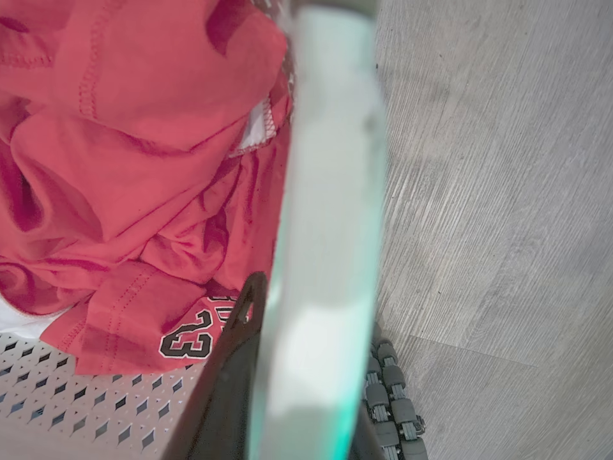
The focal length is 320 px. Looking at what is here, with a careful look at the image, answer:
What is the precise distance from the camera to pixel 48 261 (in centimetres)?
18.0

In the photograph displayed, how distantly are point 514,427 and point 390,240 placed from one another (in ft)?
1.18

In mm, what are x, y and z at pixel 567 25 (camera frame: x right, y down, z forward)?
(285, -224, 357)

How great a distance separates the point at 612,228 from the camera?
0.41 meters

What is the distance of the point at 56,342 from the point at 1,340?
45mm

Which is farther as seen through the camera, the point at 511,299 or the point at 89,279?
the point at 511,299

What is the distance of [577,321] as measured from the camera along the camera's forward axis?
0.44 meters

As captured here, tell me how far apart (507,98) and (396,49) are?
0.453 feet

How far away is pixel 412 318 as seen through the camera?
1.441ft

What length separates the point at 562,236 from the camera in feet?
1.35

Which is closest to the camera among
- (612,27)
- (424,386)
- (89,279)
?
(89,279)

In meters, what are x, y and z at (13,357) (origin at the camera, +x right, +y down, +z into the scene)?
(-0.193, 0.085, 0.182)

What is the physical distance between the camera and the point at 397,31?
1.181ft

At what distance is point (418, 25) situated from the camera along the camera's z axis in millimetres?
358

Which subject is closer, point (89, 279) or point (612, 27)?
point (89, 279)

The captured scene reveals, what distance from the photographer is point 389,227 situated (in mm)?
407

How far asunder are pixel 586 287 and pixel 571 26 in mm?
310

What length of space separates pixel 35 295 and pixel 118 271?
2.54 inches

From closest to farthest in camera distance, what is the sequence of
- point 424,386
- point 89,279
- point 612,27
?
point 89,279 < point 612,27 < point 424,386

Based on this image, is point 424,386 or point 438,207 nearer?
point 438,207

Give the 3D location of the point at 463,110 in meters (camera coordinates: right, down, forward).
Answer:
(0.180, -0.137, 0.380)

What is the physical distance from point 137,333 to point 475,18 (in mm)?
447

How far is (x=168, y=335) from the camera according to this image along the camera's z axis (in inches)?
7.32
